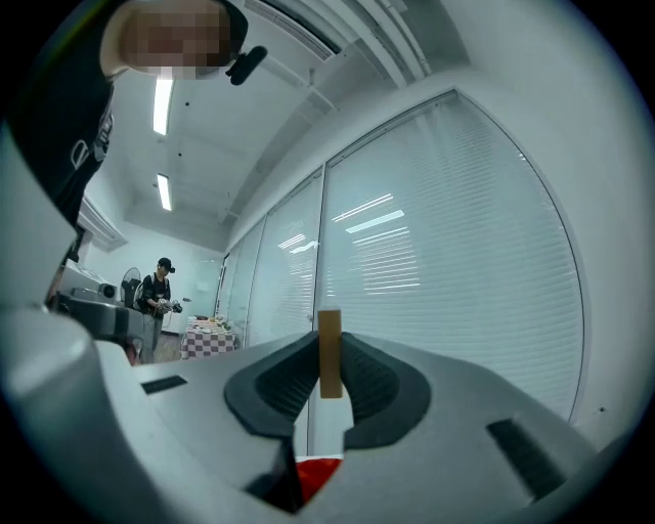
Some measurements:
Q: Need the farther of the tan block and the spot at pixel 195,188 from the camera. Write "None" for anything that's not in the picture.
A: The spot at pixel 195,188
